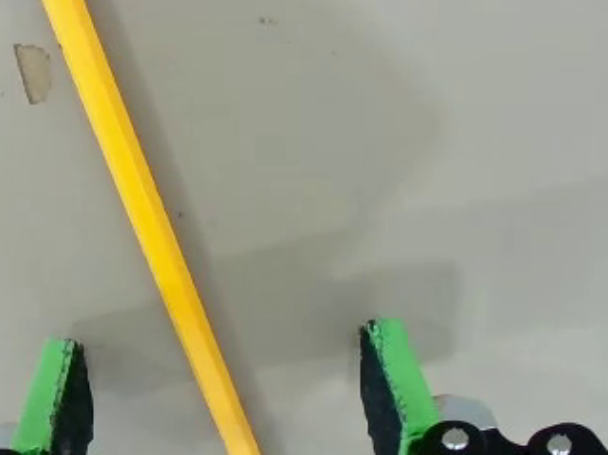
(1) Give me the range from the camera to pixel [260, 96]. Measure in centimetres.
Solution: Roughly 13.7 centimetres from the viewpoint.
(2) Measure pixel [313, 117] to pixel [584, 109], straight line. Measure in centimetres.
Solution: Roughly 6.4 centimetres.
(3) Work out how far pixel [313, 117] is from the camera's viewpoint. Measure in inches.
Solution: It's 5.5 inches away.
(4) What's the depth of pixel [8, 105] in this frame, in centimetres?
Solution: That's 12.9 centimetres.
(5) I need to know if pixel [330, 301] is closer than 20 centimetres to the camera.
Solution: yes
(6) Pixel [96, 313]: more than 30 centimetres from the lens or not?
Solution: no
